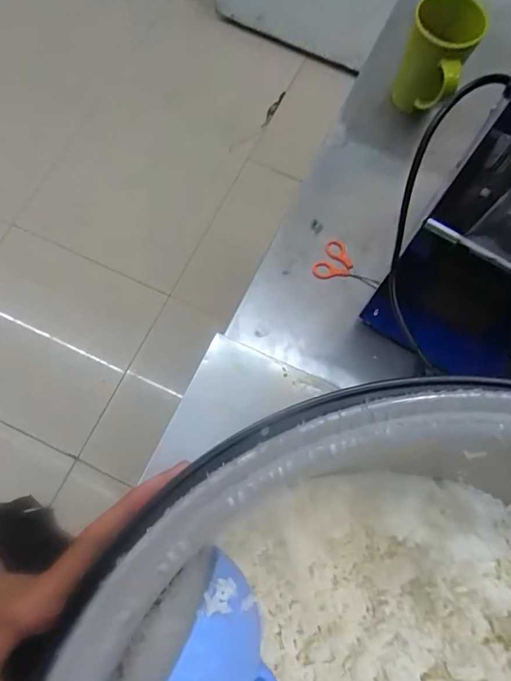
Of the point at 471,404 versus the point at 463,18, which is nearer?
the point at 471,404

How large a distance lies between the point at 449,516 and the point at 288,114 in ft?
5.865

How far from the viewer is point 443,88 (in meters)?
0.655

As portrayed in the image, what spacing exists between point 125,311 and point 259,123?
0.847 m

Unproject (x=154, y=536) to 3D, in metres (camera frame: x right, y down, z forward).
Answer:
(-0.039, 0.075, 0.154)

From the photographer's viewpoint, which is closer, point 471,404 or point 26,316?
point 471,404

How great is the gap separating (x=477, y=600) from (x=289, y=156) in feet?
5.973

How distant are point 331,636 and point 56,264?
5.271ft

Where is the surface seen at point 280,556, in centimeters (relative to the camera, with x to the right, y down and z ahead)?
(1.6, 14.3, 27.1)

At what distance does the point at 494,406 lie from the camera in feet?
0.620

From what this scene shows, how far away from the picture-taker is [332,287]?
0.610 meters

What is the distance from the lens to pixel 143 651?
0.163 m

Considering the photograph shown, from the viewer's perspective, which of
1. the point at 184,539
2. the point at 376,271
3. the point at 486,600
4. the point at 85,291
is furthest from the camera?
the point at 85,291

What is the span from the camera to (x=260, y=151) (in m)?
1.868

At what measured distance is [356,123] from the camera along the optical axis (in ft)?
2.323

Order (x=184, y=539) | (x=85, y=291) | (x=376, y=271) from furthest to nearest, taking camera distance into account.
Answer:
(x=85, y=291)
(x=376, y=271)
(x=184, y=539)

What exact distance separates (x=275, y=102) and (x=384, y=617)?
72.58 inches

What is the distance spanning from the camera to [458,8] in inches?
25.52

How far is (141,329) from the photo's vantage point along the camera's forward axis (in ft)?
5.635

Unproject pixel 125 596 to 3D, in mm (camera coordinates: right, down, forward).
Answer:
(-49, 95, 147)

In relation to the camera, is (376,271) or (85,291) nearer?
(376,271)

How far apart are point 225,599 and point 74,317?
1674mm

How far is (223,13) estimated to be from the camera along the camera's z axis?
2.093 m
